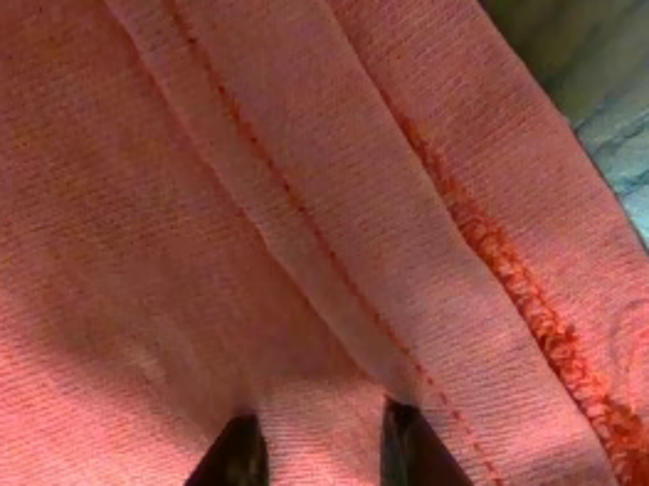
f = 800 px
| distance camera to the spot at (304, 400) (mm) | 95 |
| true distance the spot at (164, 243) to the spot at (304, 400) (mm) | 25 |
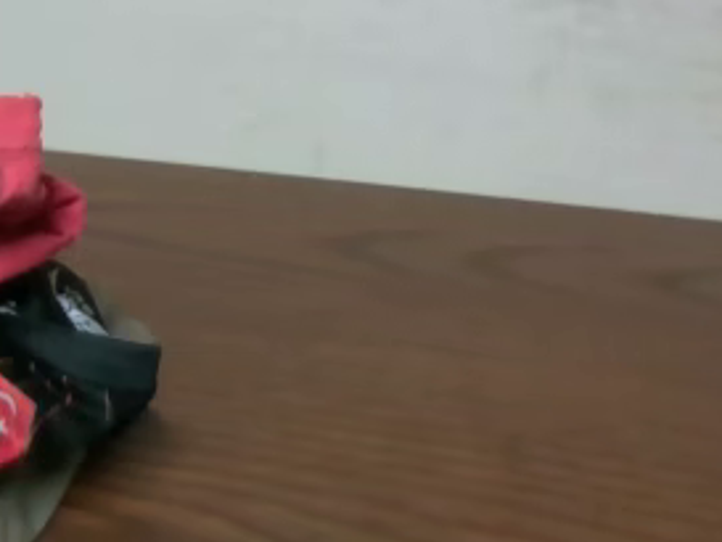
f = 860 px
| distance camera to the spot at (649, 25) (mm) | 548 |
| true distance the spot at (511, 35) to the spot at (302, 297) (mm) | 225 |
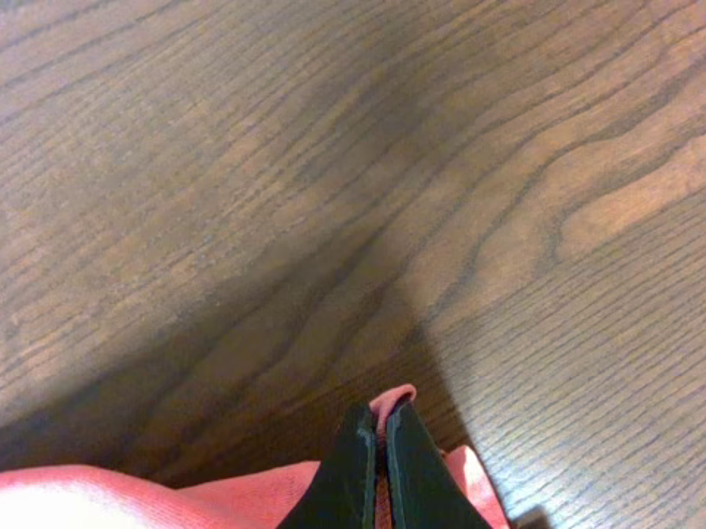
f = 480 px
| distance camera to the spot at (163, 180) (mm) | 235 |
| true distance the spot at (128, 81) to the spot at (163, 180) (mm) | 54 |
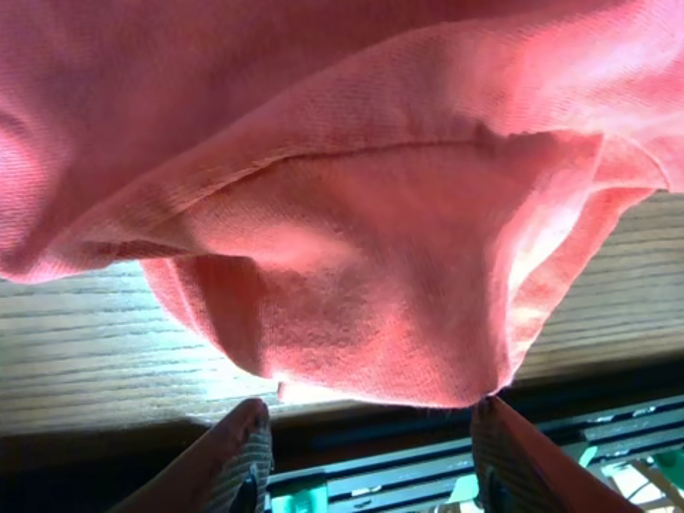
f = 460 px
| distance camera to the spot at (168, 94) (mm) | 101 |
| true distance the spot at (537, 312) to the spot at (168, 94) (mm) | 132 |
